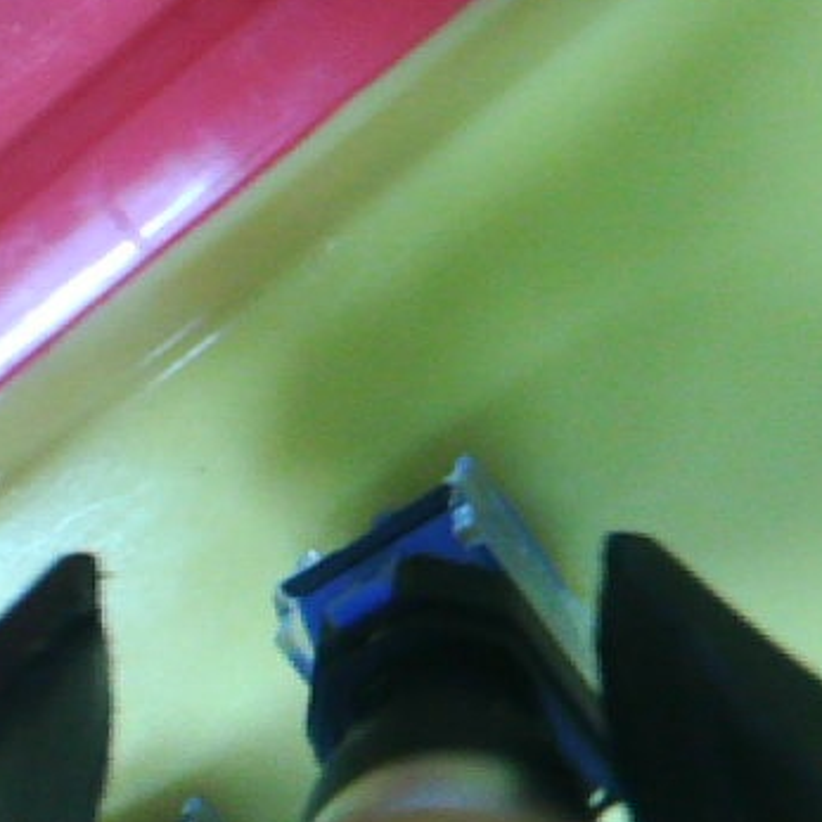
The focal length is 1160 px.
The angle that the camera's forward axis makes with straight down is 15 degrees.
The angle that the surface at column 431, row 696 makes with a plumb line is 11 degrees.
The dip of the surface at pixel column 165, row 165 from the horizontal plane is 3 degrees.
